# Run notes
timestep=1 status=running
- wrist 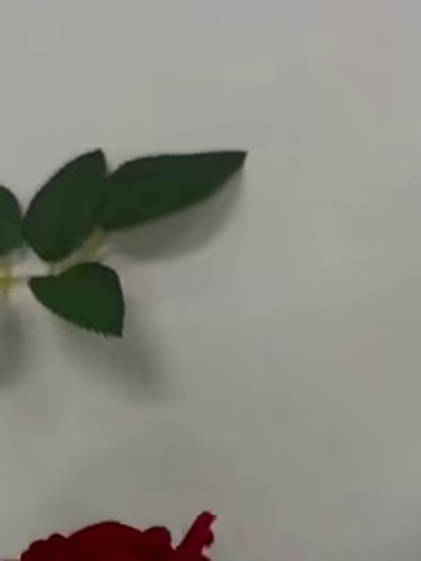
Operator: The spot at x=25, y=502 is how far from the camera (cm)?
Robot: 26.9
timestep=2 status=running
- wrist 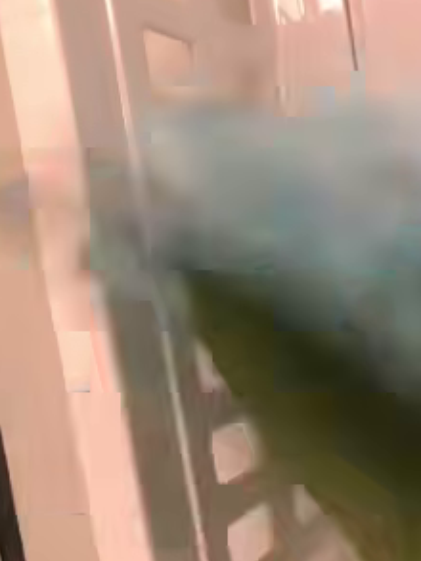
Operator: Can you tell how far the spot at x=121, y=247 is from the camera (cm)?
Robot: 17.6
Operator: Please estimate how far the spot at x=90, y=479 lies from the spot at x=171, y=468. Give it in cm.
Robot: 1.9
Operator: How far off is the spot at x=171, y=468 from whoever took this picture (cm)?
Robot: 17.6
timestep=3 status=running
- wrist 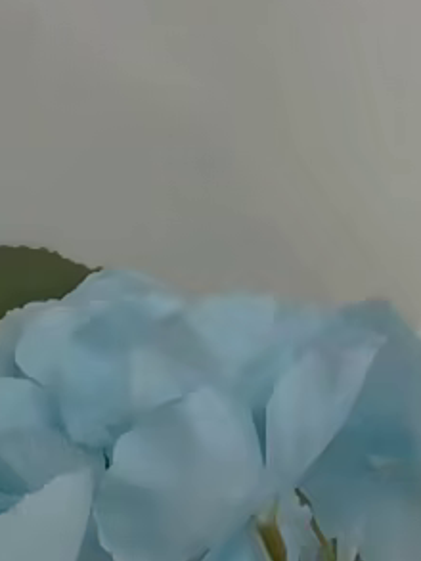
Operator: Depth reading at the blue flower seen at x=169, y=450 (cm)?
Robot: 11.7
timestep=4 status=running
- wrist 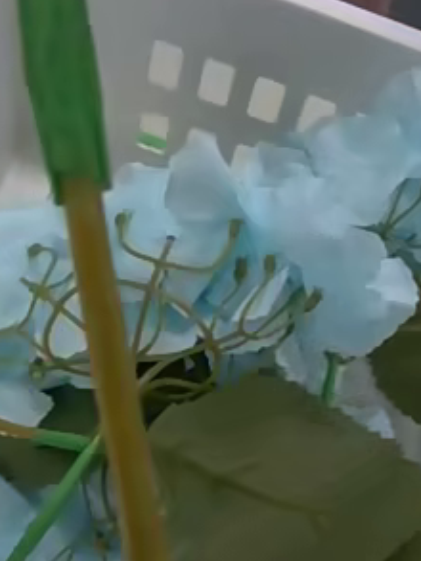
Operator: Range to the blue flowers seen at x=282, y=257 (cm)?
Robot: 26.1
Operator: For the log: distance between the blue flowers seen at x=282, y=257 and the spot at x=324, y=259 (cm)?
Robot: 1.4
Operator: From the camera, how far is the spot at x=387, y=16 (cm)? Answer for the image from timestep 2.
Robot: 23.7
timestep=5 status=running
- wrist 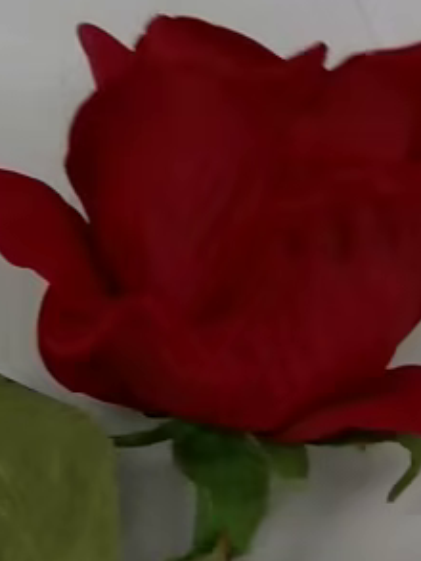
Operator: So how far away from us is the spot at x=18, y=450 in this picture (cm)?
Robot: 12.0
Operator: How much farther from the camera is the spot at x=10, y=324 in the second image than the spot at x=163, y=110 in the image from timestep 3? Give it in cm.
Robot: 11.8
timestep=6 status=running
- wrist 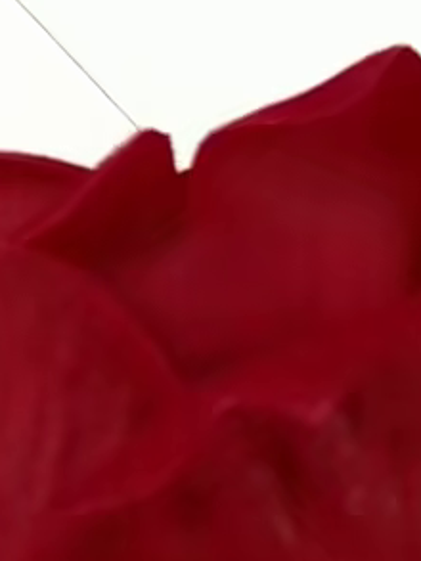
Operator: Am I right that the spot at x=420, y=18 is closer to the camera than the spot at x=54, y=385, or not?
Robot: Nope
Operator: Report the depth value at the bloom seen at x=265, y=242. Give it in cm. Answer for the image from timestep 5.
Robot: 10.7
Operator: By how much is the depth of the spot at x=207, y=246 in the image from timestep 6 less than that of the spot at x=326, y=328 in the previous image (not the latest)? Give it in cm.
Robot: 3.8
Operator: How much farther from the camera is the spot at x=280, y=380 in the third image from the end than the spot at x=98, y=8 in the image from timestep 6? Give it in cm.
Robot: 11.9
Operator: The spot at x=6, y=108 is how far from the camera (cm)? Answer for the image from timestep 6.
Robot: 12.4
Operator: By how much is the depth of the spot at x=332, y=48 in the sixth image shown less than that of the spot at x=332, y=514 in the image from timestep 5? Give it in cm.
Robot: 3.1
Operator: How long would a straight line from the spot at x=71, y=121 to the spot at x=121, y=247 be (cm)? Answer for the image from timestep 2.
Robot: 2.9
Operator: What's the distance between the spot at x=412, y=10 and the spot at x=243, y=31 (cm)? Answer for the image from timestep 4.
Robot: 164.7
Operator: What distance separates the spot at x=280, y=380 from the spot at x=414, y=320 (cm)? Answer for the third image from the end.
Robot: 9.6
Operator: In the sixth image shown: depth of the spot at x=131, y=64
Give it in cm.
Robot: 12.6
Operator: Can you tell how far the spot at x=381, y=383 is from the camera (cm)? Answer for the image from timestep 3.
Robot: 13.9
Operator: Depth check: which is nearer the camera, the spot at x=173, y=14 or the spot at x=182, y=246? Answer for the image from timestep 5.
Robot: spot at x=182, y=246
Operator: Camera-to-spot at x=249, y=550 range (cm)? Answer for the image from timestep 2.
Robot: 19.6
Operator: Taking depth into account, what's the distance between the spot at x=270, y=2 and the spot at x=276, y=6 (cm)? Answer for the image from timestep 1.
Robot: 0.4
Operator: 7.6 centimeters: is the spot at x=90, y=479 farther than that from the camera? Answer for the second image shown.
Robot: Yep
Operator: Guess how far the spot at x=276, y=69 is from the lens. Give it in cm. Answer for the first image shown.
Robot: 37.4
